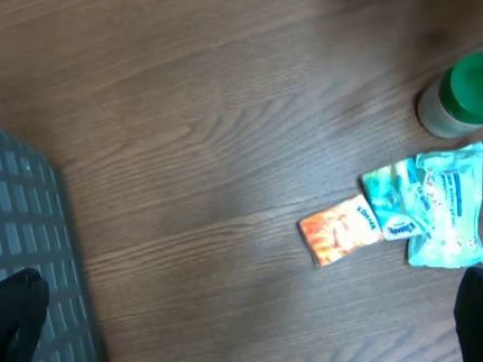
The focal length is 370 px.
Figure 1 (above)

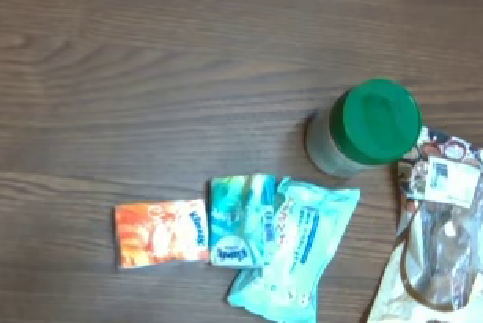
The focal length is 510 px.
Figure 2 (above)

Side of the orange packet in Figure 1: right.
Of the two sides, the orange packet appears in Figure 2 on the left.
